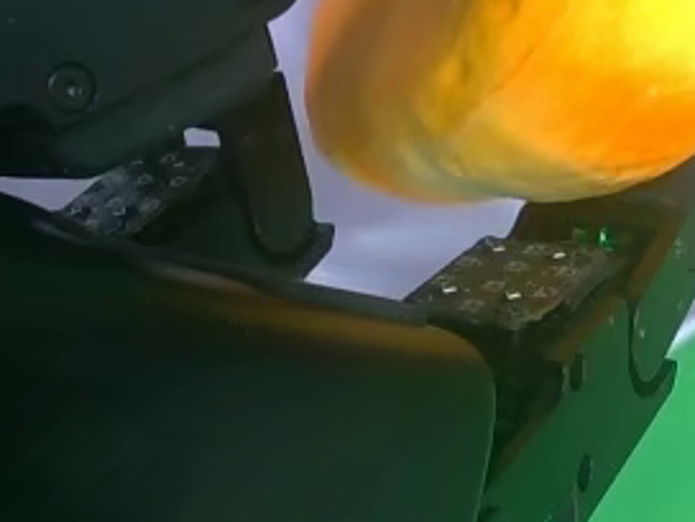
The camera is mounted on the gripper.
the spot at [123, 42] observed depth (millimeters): 105
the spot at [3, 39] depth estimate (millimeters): 99
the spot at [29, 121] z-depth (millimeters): 106
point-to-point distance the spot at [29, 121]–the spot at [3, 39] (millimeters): 10
